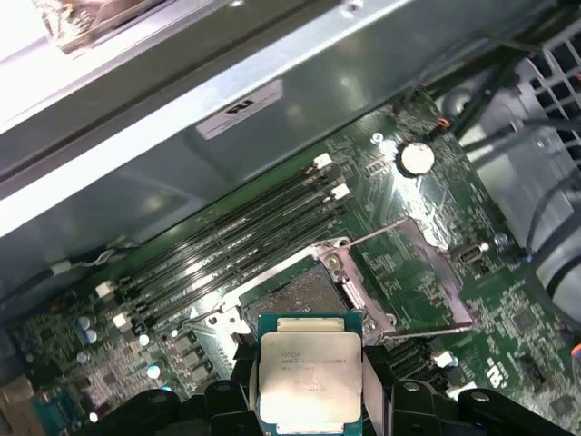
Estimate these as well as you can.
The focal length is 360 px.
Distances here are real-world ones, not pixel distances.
1. Give an estimate of the distance between pixel <109, 82> and pixel <245, 250>.
I'd say 15.7 cm.
2. Relative to the camera, is pixel <168, 153> nearer than pixel <109, 82>? (yes/no)
No
3. How do pixel <556, 414> and pixel <13, 315> compare, which is closer to the camera?
Pixel <13, 315> is in front.
4. Looking at this photo, what's the depth of pixel <146, 230>?
Estimated at 22.0 cm.
5. Please determine how far apart pixel <430, 168> and pixel <556, 414> are.
Approximately 17.5 cm.
6. What's the straight distance from pixel <13, 315> over to pixel <146, 230>?
Around 8.1 cm.
7. How far does the camera sit from pixel <245, 250>?
That's 22.5 cm.
